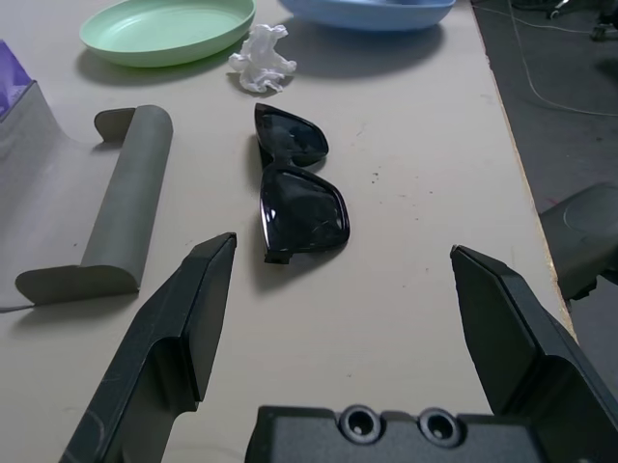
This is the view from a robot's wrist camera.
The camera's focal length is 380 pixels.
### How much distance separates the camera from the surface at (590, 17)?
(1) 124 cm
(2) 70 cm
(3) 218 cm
(3) 218 cm

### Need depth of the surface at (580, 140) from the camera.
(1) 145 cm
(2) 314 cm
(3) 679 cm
(1) 145 cm

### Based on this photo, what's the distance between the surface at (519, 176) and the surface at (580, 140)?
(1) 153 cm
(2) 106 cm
(1) 153 cm

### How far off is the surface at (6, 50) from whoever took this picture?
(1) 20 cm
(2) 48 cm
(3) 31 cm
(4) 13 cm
(3) 31 cm

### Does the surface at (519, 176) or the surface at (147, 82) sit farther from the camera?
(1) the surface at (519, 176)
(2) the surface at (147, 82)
(2) the surface at (147, 82)

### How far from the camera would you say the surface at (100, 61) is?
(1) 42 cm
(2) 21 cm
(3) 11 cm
(1) 42 cm

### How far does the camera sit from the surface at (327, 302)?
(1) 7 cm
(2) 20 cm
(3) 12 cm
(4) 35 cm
(2) 20 cm

